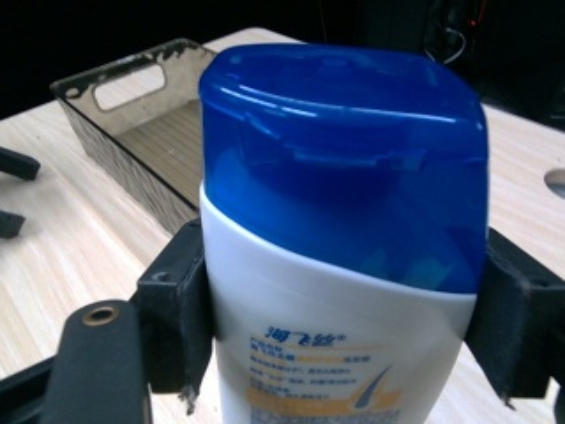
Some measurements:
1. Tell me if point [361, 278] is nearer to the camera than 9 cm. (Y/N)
Y
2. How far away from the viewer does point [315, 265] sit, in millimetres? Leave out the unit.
63
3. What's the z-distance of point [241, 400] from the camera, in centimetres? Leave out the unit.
8.6
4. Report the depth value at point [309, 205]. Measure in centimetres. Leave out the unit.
6.0
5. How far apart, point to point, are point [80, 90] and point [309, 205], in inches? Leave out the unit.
16.3
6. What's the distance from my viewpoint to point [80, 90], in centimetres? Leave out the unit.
39.6
